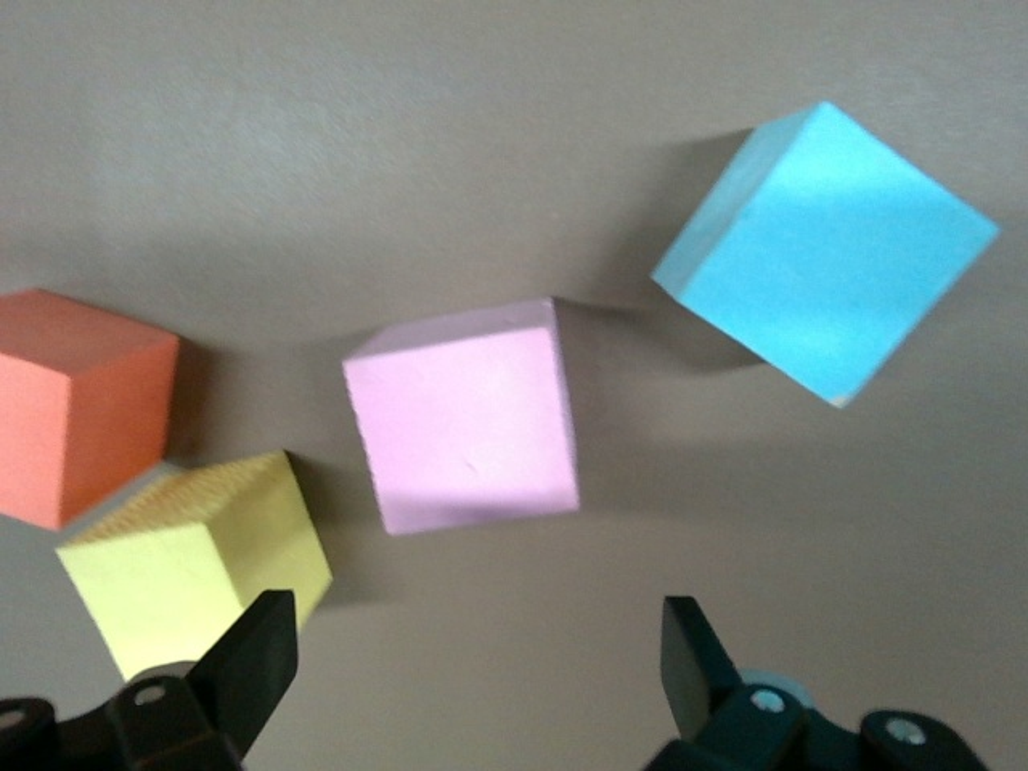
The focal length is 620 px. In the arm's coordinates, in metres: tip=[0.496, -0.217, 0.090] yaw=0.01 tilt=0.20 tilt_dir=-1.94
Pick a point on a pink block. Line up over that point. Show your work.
Pink block: pixel (466, 413)
Spot straight below the gripper: (511, 478)
Error right in the image ~ -0.008 m
Error up in the image ~ 0.047 m
Image right, in the arm's axes = (cos(yaw), sin(yaw)) = (cos(0.01), sin(0.01)) = (1.000, 0.010)
Image up, in the arm's axes = (-sin(yaw), cos(yaw)) = (-0.010, 1.000)
Move = error right * image right + error up * image up = -0.008 * (1.000, 0.010) + 0.047 * (-0.010, 1.000) = (-0.008, 0.047) m
Goal = tip + move = (0.496, -0.217) + (-0.008, 0.047) = (0.488, -0.170) m
Distance to move = sqrt((-0.008)**2 + 0.047**2) = 0.048 m
Lined up before the move (within 0.02 m)? 0.048 >= 0.02, so no
